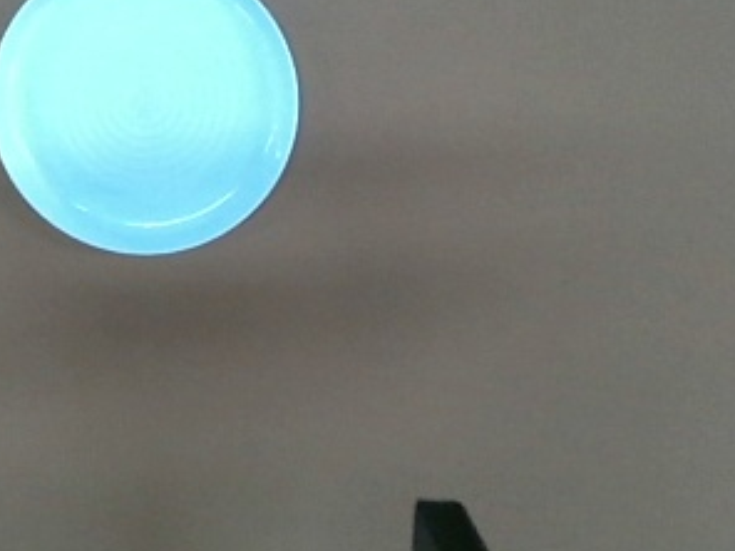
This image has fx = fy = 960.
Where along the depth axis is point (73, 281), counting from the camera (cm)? Roughly 60 centimeters.
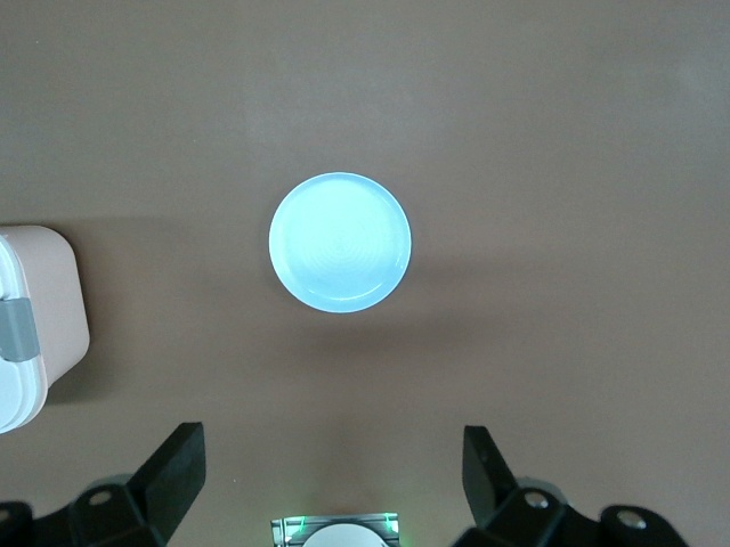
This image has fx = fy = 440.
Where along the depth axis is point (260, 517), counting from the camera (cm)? Roughly 68 centimeters.
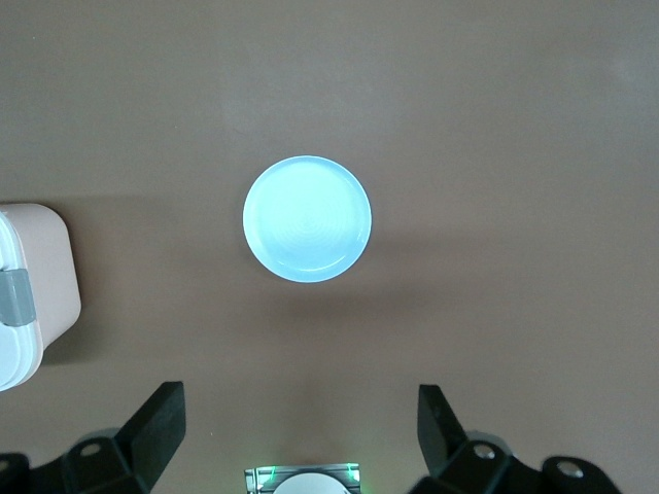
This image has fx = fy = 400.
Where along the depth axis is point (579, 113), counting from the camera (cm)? Roughly 57 centimeters.
